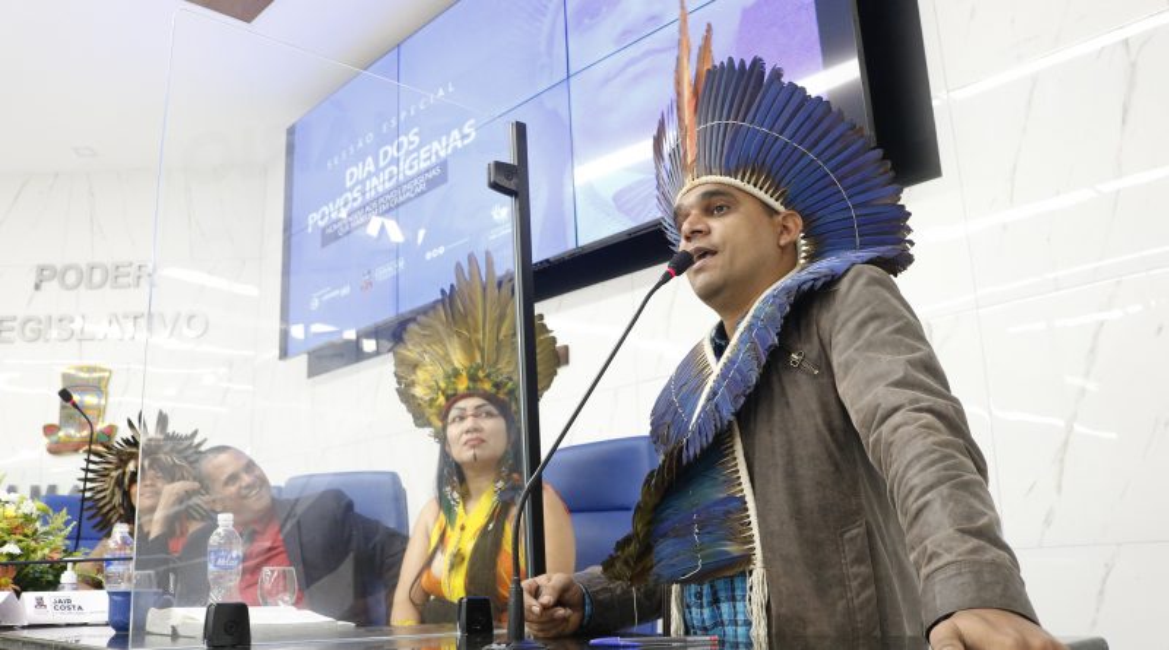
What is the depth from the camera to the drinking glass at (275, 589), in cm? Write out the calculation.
Opposite edges: (257, 586), (297, 586)
Real span parallel to the image plane ≈ 5.9 cm
Apparent span = 297 − 257 = 40 px
Focal length ≈ 900 px
Distance from the camera = focal length × real span / apparent span = 900 × 5.9 / 40 = 132.8 cm
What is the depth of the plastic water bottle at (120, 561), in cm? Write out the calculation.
Opposite edges: (120, 522), (117, 590)
Real span parallel to the image plane ≈ 16.0 cm
Apparent span = √((120 − 117)² + (590 − 522)²) = 68 px
Distance from the camera = focal length × real span / apparent span = 900 × 16.0 / 68 = 211.8 cm
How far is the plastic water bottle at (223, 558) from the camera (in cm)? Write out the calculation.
Opposite edges: (225, 512), (225, 601)
Real span parallel to the image plane ≈ 12.8 cm
Apparent span = 601 − 512 = 89 px
Distance from the camera = focal length × real span / apparent span = 900 × 12.8 / 89 = 129.4 cm
